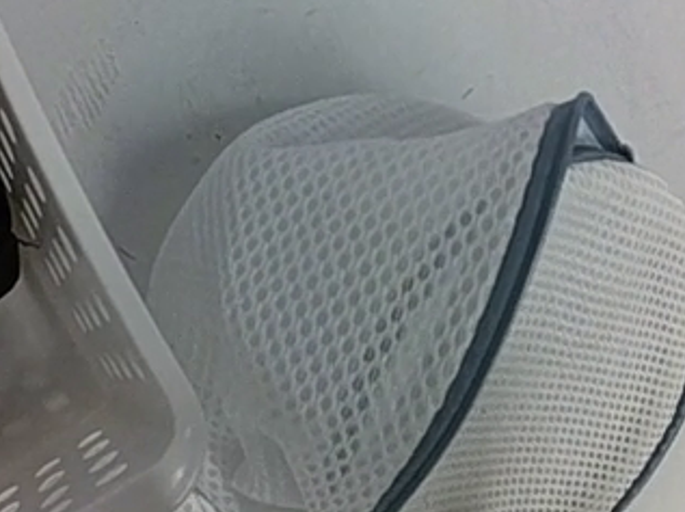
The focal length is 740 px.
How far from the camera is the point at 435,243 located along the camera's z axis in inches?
6.53

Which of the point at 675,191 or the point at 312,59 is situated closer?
the point at 312,59

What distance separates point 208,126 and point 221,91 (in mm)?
14

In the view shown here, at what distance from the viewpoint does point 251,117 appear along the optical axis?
0.252 meters

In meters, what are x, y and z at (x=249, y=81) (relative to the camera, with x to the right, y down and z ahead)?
(-0.033, -0.061, 0.253)

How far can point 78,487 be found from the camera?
15.6 cm

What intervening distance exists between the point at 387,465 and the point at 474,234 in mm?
58

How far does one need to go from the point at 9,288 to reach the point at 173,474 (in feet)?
0.285

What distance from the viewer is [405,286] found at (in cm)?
16.7

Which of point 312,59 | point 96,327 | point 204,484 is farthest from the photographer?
point 312,59

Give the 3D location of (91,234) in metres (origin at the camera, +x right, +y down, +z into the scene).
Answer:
(-0.050, -0.004, 0.143)

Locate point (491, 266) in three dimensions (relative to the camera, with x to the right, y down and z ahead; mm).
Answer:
(33, 3, 161)

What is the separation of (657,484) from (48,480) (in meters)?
0.263

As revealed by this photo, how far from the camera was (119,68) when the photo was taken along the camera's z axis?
234 millimetres

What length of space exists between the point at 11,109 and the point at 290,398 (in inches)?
3.64

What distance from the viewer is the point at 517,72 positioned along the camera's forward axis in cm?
30.4

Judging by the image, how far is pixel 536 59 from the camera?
0.311 metres

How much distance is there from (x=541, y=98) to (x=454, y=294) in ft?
0.575

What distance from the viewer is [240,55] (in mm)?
253

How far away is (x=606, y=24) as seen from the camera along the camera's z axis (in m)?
0.334

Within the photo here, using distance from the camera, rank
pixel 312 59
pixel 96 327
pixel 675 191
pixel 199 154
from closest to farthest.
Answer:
pixel 96 327, pixel 199 154, pixel 312 59, pixel 675 191

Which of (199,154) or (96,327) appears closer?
(96,327)
